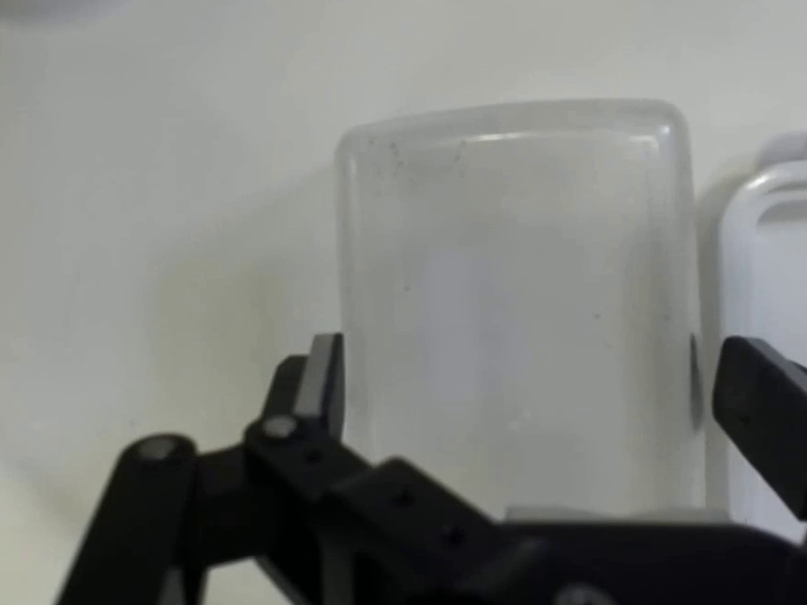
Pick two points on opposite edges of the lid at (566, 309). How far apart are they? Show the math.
True span ~ 11.0 cm
Opposite edges: (343, 321), (697, 303)
Span in the image = sqrt((697 - 343)**2 + (321 - 303)**2) = 354 px
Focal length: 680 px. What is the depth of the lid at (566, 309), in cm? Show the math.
Depth = focal length * true span / span in the image = 680 * 11.0 / 354 = 21.1 cm
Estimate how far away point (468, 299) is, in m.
0.210
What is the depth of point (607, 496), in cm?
21.5
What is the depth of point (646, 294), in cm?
20.4
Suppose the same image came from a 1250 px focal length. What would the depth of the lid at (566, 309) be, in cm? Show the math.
Depth = focal length * true span / span in the image = 1250 * 11.0 / 354 = 38.8 cm
